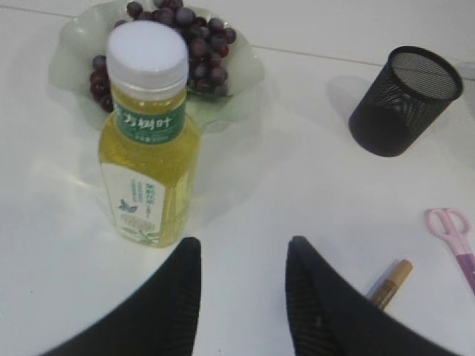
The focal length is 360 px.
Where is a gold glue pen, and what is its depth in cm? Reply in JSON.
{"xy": [383, 296], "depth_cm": 33.7}
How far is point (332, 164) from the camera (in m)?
0.425
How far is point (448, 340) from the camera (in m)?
0.335
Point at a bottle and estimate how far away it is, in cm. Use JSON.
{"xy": [149, 144], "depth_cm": 21.9}
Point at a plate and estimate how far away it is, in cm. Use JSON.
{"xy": [83, 36], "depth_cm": 39.9}
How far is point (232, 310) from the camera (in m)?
0.313
